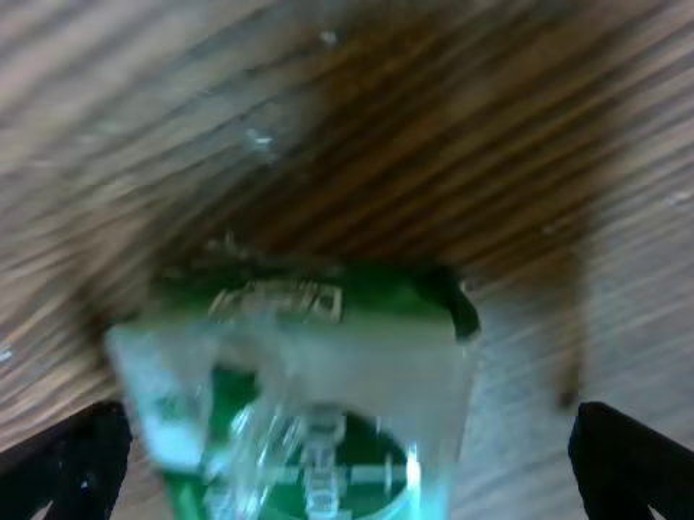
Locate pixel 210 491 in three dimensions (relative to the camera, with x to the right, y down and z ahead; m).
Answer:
(-0.023, 0.039, 0.078)

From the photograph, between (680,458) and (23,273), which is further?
(23,273)

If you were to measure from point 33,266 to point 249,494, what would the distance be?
0.202 ft

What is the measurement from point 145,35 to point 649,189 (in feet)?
0.288

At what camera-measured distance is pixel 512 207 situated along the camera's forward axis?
83 millimetres

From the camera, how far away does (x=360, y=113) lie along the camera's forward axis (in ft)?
0.253

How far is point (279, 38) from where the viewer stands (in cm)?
7.2

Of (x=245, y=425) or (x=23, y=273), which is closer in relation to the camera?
(x=245, y=425)

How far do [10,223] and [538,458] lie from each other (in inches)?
4.88

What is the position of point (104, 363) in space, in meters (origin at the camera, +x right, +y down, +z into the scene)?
(-0.053, 0.023, 0.102)

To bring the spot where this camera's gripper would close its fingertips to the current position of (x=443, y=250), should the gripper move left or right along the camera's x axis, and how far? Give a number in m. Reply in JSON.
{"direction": "right", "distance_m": 0.019}

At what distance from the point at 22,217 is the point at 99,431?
43mm

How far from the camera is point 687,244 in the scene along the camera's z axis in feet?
0.280

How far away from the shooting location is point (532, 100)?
0.247 ft

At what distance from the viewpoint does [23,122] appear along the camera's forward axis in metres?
0.080

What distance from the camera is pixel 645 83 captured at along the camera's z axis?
0.241 ft

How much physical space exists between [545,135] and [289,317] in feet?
0.168

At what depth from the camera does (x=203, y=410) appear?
73 millimetres

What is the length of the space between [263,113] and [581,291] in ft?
0.222

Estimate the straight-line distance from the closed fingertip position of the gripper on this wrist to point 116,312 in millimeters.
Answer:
52

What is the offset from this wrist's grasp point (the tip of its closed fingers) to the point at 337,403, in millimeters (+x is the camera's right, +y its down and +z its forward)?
(0, -13, -25)

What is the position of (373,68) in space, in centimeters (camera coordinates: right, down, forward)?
(0.4, -3.0, 7.4)

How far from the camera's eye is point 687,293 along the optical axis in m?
0.090
